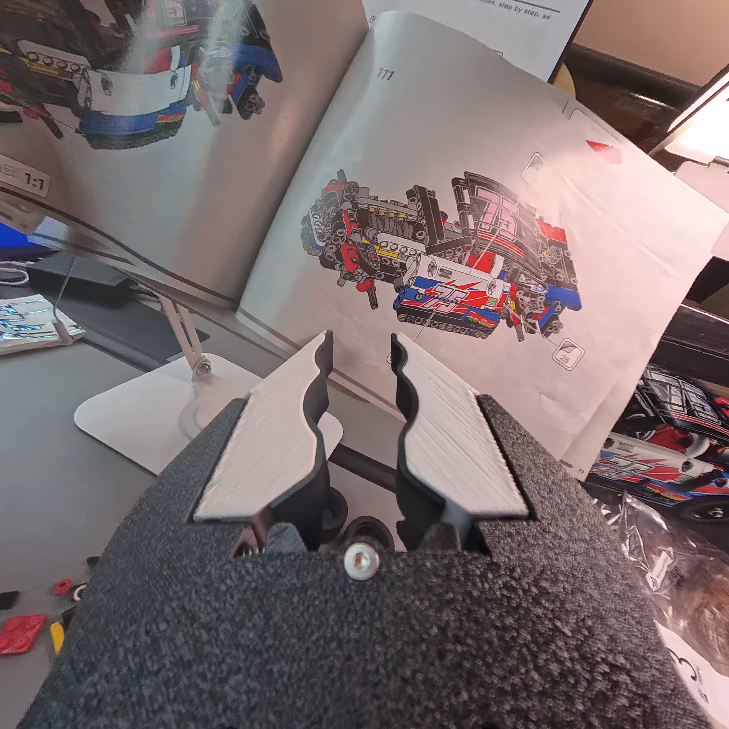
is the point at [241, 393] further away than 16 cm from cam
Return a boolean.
True

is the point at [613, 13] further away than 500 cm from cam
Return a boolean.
False

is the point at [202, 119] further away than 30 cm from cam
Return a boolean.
False

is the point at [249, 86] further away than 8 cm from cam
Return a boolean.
True

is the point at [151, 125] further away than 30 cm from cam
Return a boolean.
False

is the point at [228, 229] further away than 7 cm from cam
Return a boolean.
True

